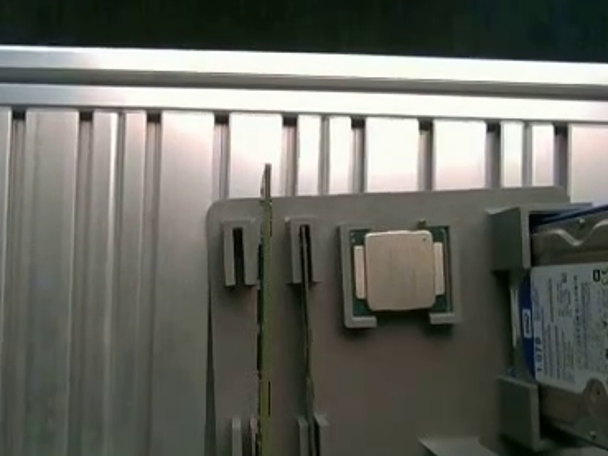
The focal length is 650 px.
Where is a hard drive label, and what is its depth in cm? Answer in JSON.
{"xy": [579, 308], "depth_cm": 29.2}
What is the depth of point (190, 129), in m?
0.379
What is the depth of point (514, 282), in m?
0.354
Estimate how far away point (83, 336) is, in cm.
37.5
